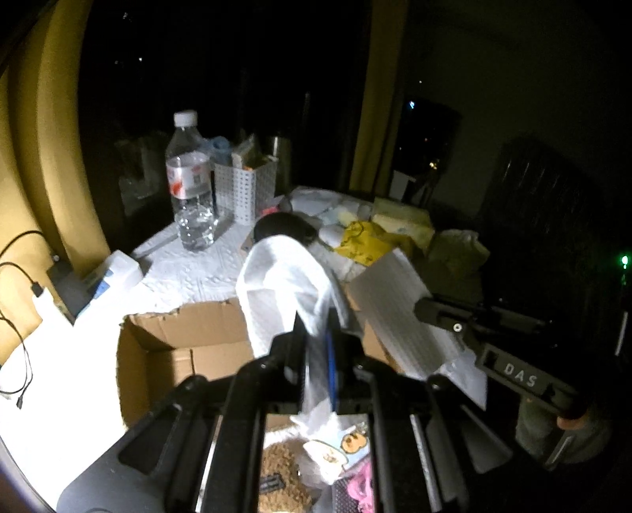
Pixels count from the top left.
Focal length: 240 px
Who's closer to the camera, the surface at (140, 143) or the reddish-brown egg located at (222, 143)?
I can't find the reddish-brown egg in this picture.
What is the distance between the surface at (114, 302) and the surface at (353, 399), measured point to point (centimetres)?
It comes to 35.0 centimetres.
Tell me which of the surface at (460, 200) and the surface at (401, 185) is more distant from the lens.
The surface at (460, 200) sits farther back.
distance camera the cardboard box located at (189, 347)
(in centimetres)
Approximately 24.0 centimetres.
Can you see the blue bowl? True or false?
False
